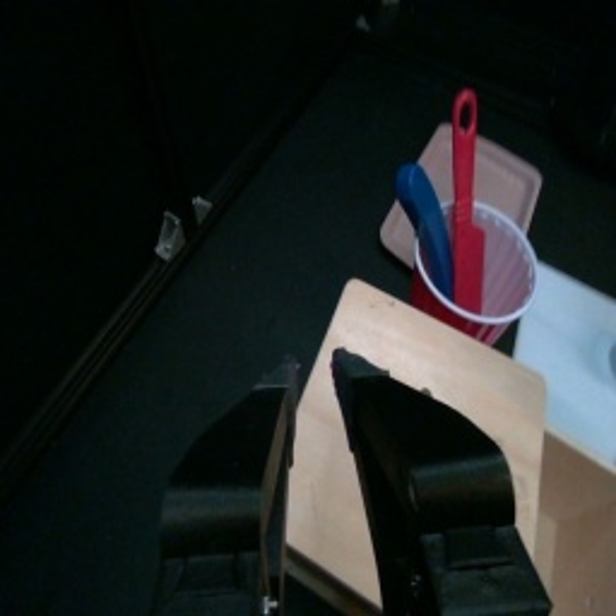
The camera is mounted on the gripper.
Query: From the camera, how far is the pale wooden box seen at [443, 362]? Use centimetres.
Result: 27.3 centimetres from the camera.
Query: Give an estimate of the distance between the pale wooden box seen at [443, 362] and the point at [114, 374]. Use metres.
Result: Around 0.346 metres.
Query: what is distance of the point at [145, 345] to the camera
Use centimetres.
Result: Approximately 43.0 centimetres.
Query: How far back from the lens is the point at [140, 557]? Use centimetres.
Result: About 33.9 centimetres.
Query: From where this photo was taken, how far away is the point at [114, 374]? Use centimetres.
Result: 41.6 centimetres.
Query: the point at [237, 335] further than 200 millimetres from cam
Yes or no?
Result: yes
